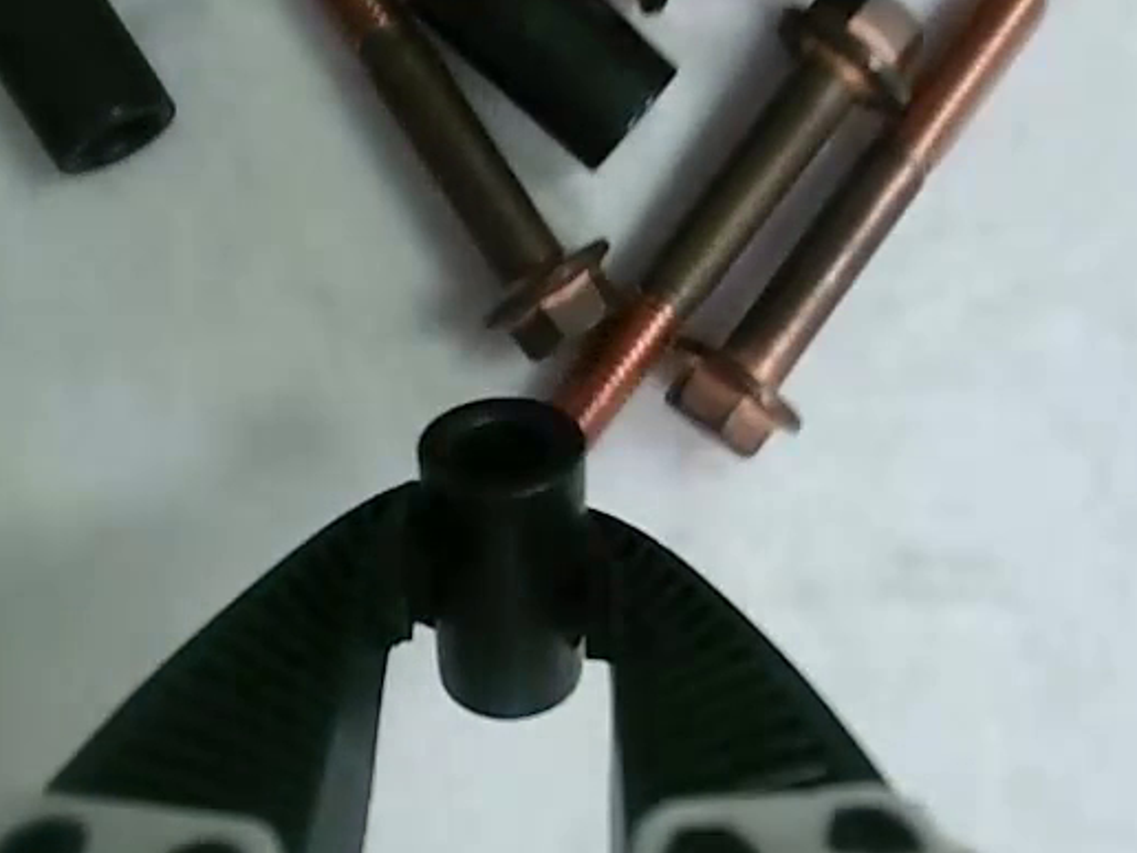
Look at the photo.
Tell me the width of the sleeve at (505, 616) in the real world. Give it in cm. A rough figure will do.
~2 centimetres
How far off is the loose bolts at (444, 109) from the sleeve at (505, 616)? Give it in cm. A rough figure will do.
~7 centimetres
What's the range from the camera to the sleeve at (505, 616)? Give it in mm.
~119 millimetres
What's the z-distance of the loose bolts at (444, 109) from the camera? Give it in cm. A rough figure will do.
~14 centimetres
